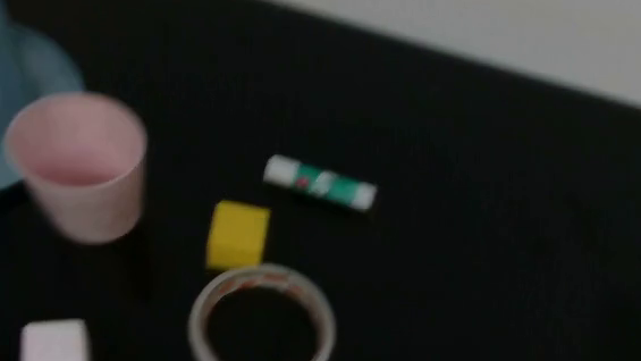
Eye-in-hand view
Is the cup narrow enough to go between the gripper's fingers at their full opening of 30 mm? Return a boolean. False
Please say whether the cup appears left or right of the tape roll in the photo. Left.
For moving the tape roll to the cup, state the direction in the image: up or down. Up.
